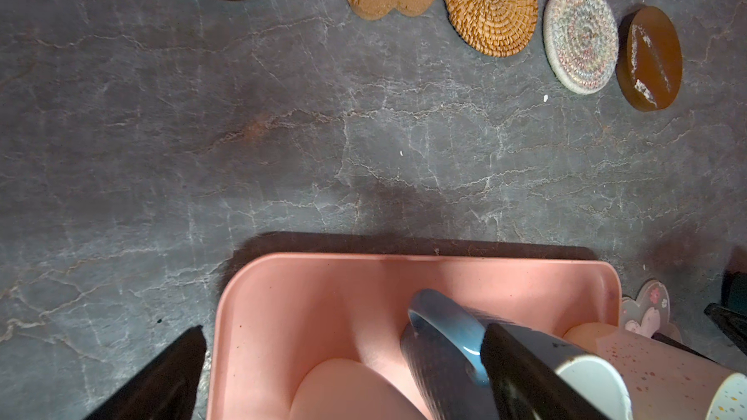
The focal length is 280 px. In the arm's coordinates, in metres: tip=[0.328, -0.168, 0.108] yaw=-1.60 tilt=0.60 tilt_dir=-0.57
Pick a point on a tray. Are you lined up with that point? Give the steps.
Tray: at (306, 308)
Where the gripper would land if lowered vertically: (291, 270)
Gap right in the picture ≈ 0.010 m
Gap up in the picture ≈ -0.025 m
Picture right, in the arm's axes = (cos(yaw), sin(yaw)) = (cos(-1.60), sin(-1.60)) = (-0.029, -1.000)
Picture up, in the arm's axes = (-sin(yaw), cos(yaw)) = (1.000, -0.029)
Move = gap right * picture right + gap up * picture up = 0.010 * (-0.029, -1.000) + (-0.025) * (1.000, -0.029) = (-0.025, -0.009) m
Goal = tip + move = (0.328, -0.168) + (-0.025, -0.009) = (0.303, -0.177) m
Length of the move = sqrt((-0.025)^2 + (-0.009)^2) = 0.027 m
Lined up (within 0.02 m)? 0.027 >= 0.02, so no
